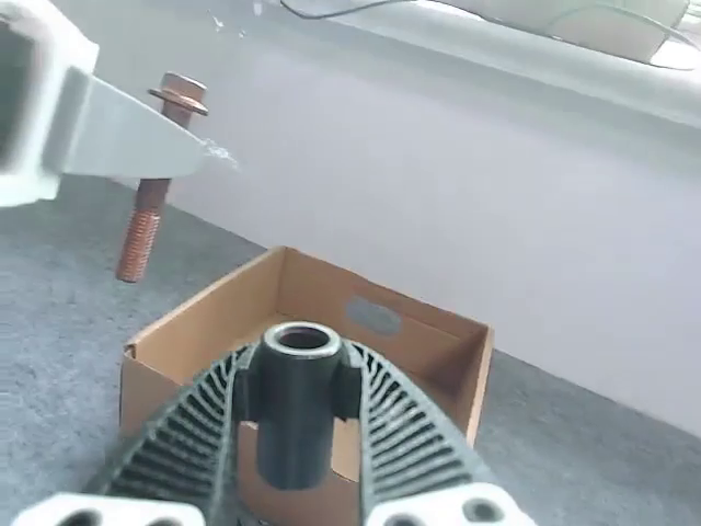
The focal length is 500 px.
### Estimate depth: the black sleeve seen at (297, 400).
around 0.108 meters

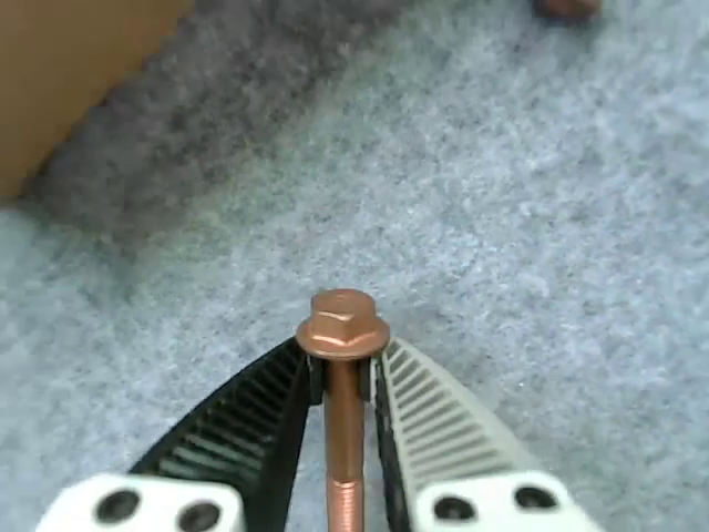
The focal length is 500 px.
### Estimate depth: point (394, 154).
around 0.112 meters

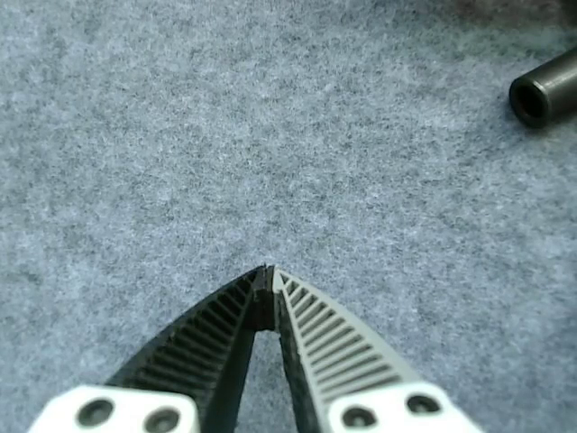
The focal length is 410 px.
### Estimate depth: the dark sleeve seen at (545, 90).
around 0.117 meters

